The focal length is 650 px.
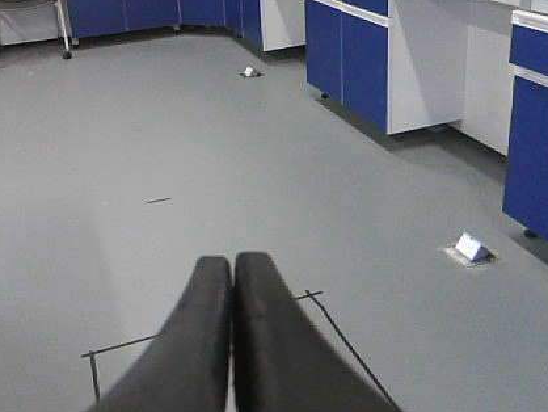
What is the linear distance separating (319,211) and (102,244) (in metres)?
0.708

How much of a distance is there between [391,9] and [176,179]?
3.309 ft

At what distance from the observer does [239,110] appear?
3.095 metres

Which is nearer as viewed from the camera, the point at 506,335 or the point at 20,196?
the point at 506,335

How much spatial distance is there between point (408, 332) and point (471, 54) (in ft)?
4.348

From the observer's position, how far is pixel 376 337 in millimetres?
1620

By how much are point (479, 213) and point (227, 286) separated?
2.160m

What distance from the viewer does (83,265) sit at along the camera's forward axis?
1927mm

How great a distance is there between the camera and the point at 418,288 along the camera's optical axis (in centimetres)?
179.1

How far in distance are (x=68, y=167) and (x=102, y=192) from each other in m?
0.323

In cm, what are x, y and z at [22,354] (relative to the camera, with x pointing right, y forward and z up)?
(-60.8, 159.3, -35.9)

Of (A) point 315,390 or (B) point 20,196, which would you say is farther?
(B) point 20,196

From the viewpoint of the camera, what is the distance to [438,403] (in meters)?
1.448

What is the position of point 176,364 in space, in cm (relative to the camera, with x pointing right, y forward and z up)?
(-1.3, 8.7, -2.0)

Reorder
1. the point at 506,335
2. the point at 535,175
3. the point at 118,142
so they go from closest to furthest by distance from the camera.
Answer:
the point at 506,335
the point at 535,175
the point at 118,142

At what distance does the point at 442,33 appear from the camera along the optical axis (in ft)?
8.062

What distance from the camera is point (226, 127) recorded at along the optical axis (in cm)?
290.6

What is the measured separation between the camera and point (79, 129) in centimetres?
296.7

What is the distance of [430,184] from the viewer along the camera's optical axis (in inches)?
92.58

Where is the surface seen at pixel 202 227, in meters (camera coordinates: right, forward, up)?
(-0.230, 2.099, -0.070)

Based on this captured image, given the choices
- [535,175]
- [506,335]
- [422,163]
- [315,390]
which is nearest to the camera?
[315,390]

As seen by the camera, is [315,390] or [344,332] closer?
[315,390]

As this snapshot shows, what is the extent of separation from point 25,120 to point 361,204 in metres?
1.805
